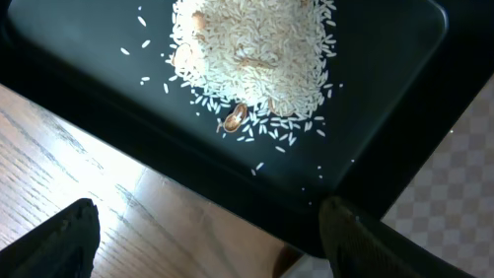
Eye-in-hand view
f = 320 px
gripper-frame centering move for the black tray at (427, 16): right: 14.4 centimetres and up: 3.1 centimetres
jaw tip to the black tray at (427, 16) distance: 20.3 centimetres
